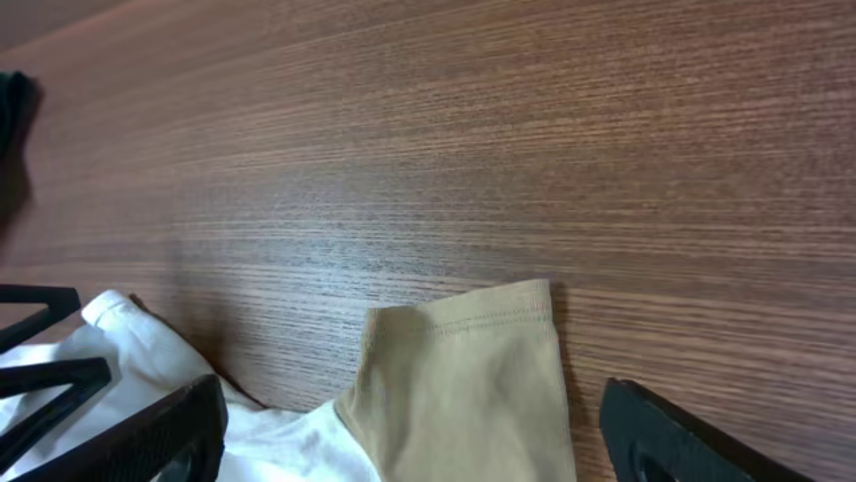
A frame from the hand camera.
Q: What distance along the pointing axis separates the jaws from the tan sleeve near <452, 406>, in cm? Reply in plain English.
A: Projected onto the approach axis, the distance from the fingertips to the tan sleeve near <452, 406> comes to 4.8 centimetres.
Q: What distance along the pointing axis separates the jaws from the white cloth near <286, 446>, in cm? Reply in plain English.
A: Projected onto the approach axis, the distance from the fingertips to the white cloth near <286, 446> comes to 5.3 centimetres.
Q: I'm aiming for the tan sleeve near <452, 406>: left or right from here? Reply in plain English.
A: To bring the tool in line with the tan sleeve near <452, 406>, nudge it right.
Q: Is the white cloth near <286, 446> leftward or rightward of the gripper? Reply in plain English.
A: To bring the tool in line with the white cloth near <286, 446>, nudge it left.
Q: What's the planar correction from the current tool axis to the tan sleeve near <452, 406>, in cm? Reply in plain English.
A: To center the tan sleeve near <452, 406> on the tool axis, the gripper moves 1.0 centimetres to the right and 5.1 centimetres down.
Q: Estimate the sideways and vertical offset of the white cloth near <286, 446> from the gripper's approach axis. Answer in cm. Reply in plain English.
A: The sideways and vertical offset from the gripper's axis to the white cloth near <286, 446> is 5.6 centimetres to the left and 7.9 centimetres down.
